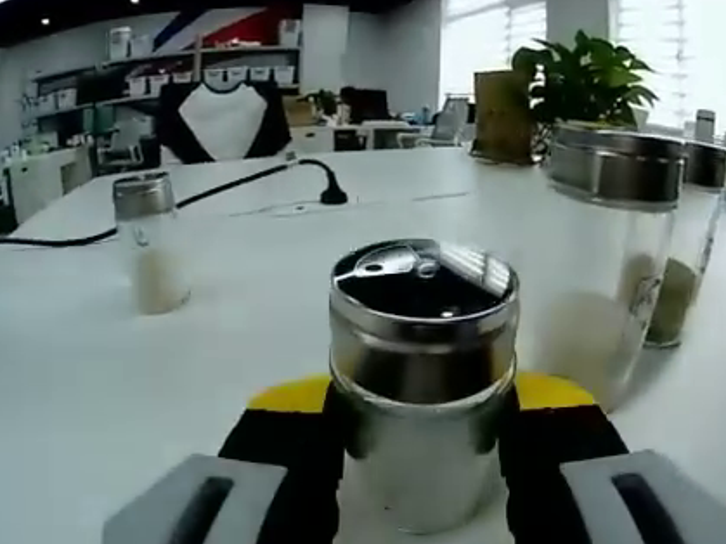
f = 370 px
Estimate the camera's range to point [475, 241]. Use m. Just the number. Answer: 0.338
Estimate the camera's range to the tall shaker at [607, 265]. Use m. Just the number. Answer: 0.103
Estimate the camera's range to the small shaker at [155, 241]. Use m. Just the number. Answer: 0.209
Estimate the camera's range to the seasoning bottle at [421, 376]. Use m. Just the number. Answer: 0.070
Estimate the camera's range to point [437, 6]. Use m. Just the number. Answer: 3.505
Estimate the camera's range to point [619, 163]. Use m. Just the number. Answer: 0.089
